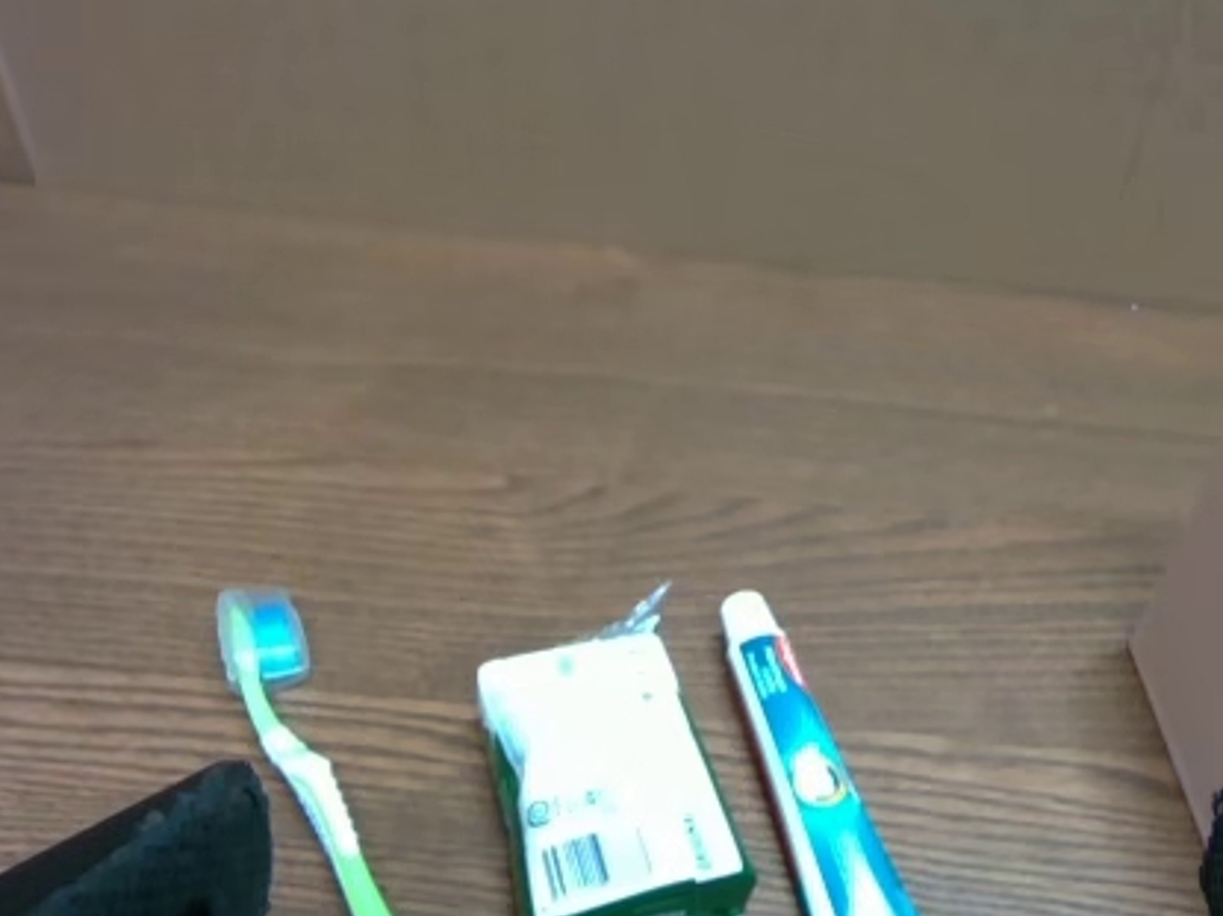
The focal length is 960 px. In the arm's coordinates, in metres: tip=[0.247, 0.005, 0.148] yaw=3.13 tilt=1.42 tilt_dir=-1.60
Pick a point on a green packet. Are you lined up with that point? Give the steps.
Green packet: at (635, 873)
Where the gripper would land if lowered straight down: below the image
Offset right in the image ≈ -0.010 m
Offset up in the image ≈ 0.074 m
Image right, in the arm's axes = (cos(yaw), sin(yaw)) = (cos(3.13), sin(3.13)) = (-1.000, 0.012)
Image up, in the arm's axes = (-sin(yaw), cos(yaw)) = (-0.012, -1.000)
Move = offset right · image right + offset up · image up = -0.010 · (-1.000, 0.012) + 0.074 · (-0.012, -1.000) = (0.009, -0.074) m
New position = tip + move = (0.247, 0.005) + (0.009, -0.074) = (0.256, -0.069) m
Distance to move = √(0.009² + (-0.074)²) = 0.075 m
Lined up (within 0.02 m)? 0.075 ≥ 0.02, so no
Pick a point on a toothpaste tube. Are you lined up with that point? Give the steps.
Toothpaste tube: at (850, 867)
Where the gripper would land if lowered straight down: below the image
Offset right in the image ≈ 0.046 m
Offset up in the image ≈ 0.089 m
Image right, in the arm's axes = (cos(yaw), sin(yaw)) = (cos(3.13), sin(3.13)) = (-1.000, 0.012)
Image up, in the arm's axes = (-sin(yaw), cos(yaw)) = (-0.012, -1.000)
Move = offset right · image right + offset up · image up = 0.046 · (-1.000, 0.012) + 0.089 · (-0.012, -1.000) = (-0.047, -0.088) m
New position = tip + move = (0.247, 0.005) + (-0.047, -0.088) = (0.200, -0.083) m
Distance to move = √((-0.047)² + (-0.088)²) = 0.100 m
Lined up (within 0.02 m)? 0.100 ≥ 0.02, so no
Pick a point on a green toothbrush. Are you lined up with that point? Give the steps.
Green toothbrush: at (260, 631)
Where the gripper would land if lowered straight down: below the image
Offset right in the image ≈ -0.135 m
Offset up in the image ≈ 0.158 m
Image right, in the arm's axes = (cos(yaw), sin(yaw)) = (cos(3.13), sin(3.13)) = (-1.000, 0.012)
Image up, in the arm's axes = (-sin(yaw), cos(yaw)) = (-0.012, -1.000)
Move = offset right · image right + offset up · image up = -0.135 · (-1.000, 0.012) + 0.158 · (-0.012, -1.000) = (0.133, -0.160) m
New position = tip + move = (0.247, 0.005) + (0.133, -0.160) = (0.380, -0.155) m
Distance to move = √(0.133² + (-0.160)²) = 0.208 m
Lined up (within 0.02 m)? 0.208 ≥ 0.02, so no
